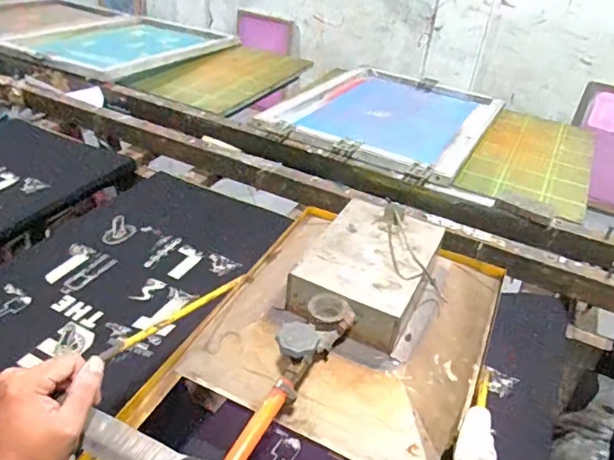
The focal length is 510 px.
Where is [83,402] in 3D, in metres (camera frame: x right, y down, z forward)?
(-0.182, 0.141, 0.419)

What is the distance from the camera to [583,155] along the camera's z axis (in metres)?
1.431

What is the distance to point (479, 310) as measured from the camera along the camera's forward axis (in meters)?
0.759

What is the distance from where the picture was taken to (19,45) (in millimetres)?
1556

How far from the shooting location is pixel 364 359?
0.628 meters

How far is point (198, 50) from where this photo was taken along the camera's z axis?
6.079ft

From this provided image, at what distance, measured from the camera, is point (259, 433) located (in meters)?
0.487

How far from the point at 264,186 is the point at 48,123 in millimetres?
655

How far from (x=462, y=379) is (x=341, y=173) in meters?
0.633

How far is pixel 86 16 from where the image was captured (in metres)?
2.143

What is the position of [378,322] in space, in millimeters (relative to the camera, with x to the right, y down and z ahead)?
(84, 109, 603)

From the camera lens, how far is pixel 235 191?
1145 mm

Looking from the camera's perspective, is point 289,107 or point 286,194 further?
point 289,107

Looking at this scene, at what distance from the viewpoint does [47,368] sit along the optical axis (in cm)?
42.0

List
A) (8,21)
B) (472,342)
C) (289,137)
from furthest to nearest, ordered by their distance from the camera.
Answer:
1. (8,21)
2. (289,137)
3. (472,342)

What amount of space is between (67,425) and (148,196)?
2.361ft

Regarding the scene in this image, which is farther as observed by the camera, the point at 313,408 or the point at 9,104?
the point at 9,104

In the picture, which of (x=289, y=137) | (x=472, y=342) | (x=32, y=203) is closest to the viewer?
(x=472, y=342)

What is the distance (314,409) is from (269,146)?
78.7cm

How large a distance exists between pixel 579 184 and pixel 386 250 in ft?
2.726

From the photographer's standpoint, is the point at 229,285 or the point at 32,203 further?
the point at 32,203

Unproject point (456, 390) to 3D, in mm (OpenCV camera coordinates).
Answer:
(189, 203, 651)

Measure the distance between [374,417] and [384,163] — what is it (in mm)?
690
